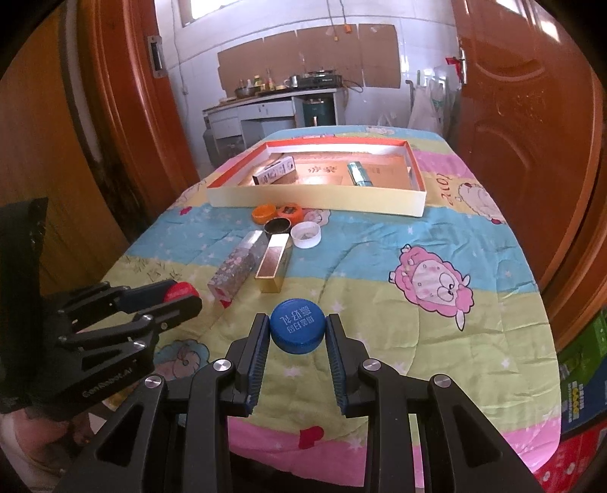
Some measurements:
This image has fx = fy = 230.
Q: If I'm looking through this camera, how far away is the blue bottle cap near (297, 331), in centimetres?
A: approximately 11.0 cm
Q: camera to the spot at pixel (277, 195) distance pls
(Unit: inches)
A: approximately 11.3 in
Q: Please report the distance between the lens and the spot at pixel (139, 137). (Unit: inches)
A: approximately 11.3 in
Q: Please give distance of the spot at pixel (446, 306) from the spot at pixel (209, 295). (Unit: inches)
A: approximately 8.2 in
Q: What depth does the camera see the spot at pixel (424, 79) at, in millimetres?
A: approximately 1364 mm
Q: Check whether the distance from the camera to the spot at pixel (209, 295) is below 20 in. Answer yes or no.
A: yes
